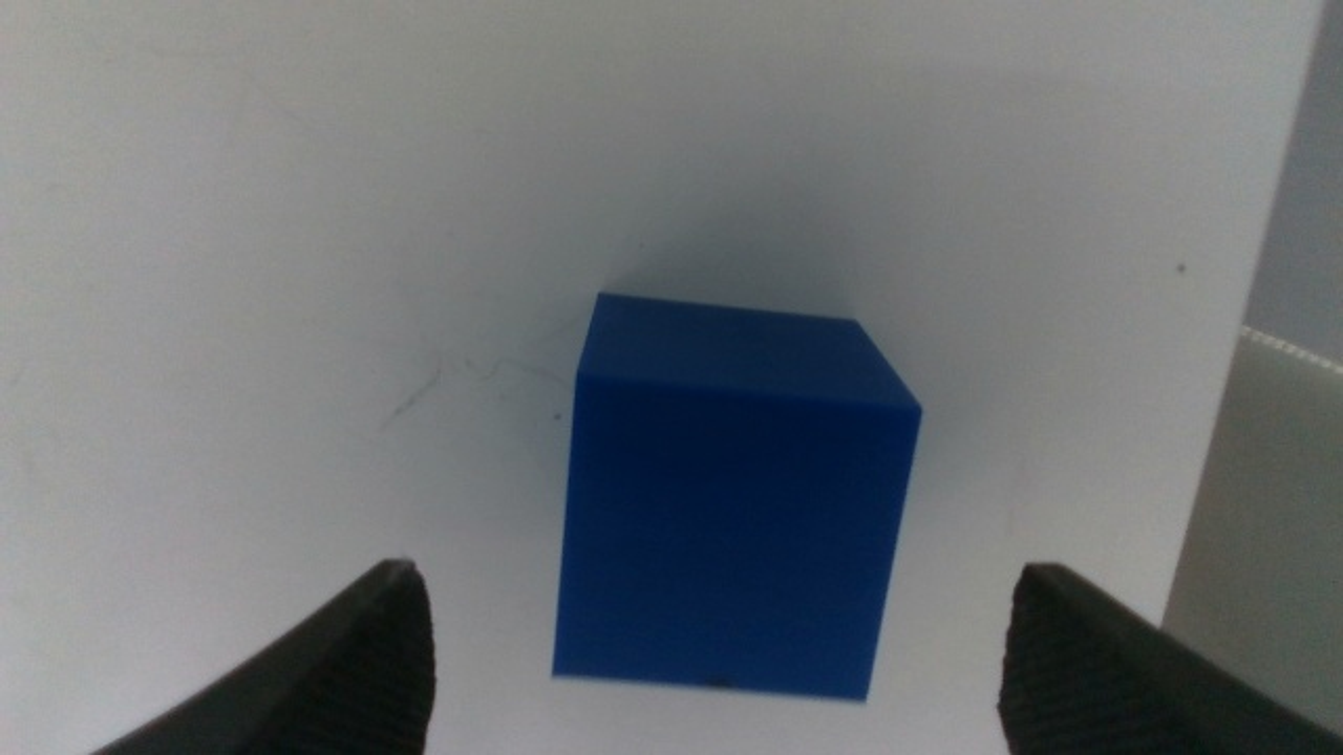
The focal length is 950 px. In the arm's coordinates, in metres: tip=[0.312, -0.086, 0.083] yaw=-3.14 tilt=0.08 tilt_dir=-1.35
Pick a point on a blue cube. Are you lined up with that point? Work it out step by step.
Blue cube: at (733, 493)
Going straight down, the gripper lands at: (719, 548)
Offset right in the picture ≈ 0.001 m
Offset up in the picture ≈ 0.009 m
Picture right, in the arm's axes = (cos(yaw), sin(yaw)) = (cos(-3.14), sin(-3.14)) = (-1.000, -0.002)
Picture up, in the arm's axes = (-sin(yaw), cos(yaw)) = (0.002, -1.000)
Move = offset right * picture right + offset up * picture up = 0.001 * (-1.000, -0.002) + 0.009 * (0.002, -1.000) = (-0.001, -0.009) m
Goal = tip + move = (0.312, -0.086) + (-0.001, -0.009) = (0.311, -0.095) m
Length of the move = sqrt((-0.001)^2 + (-0.009)^2) = 0.009 m
Lined up (within 0.02 m)? 0.009 < 0.02, so yes
